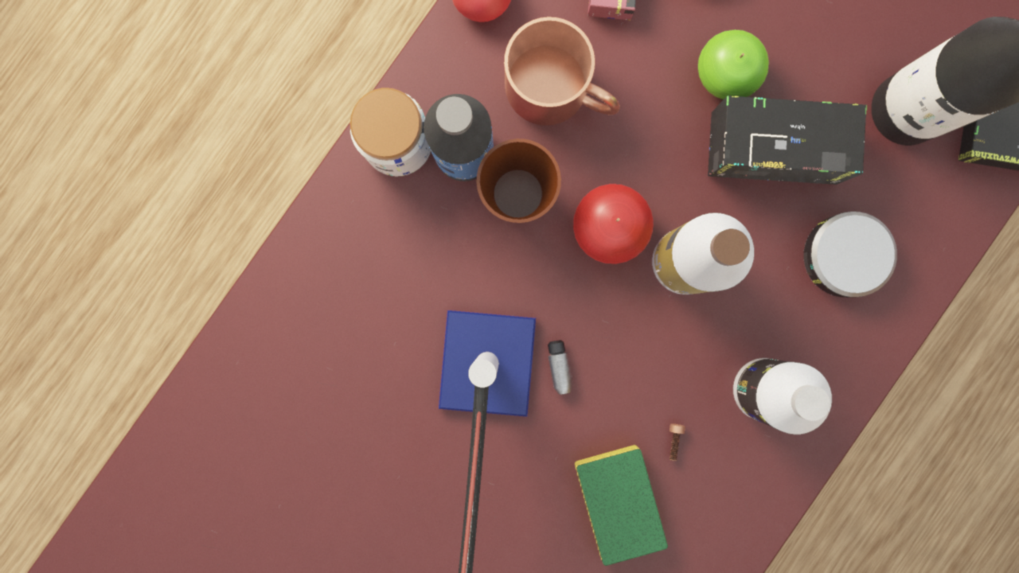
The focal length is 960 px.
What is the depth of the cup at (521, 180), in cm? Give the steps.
Real span ~ 7.9 cm
Edges: (477, 180), (560, 180)
Span in the image = 560 - 477 = 83 px
Depth = focal length * real span / span in the image = 960 * 7.9 / 83 = 91.4 cm
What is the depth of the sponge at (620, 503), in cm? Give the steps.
Real span ~ 10.6 cm
Edges: (606, 452), (635, 557)
Span in the image = sqrt((635 - 606)**2 + (557 - 452)**2) = 109 px
Depth = focal length * real span / span in the image = 960 * 10.6 / 109 = 93.4 cm
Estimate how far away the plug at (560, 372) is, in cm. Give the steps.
Real span ~ 5.4 cm
Edges: (555, 340), (564, 393)
Span in the image = sqrt((564 - 555)**2 + (393 - 340)**2) = 54 px
Depth = focal length * real span / span in the image = 960 * 5.4 / 54 = 96.0 cm
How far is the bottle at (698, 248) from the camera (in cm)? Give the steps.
Real span ~ 6.5 cm
Edges: (686, 223), (720, 290)
Span in the image = sqrt((720 - 686)**2 + (290 - 223)**2) = 75 px
Depth = focal length * real span / span in the image = 960 * 6.5 / 75 = 83.2 cm
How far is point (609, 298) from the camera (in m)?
0.987
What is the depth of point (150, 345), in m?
1.605
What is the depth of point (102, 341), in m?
1.606
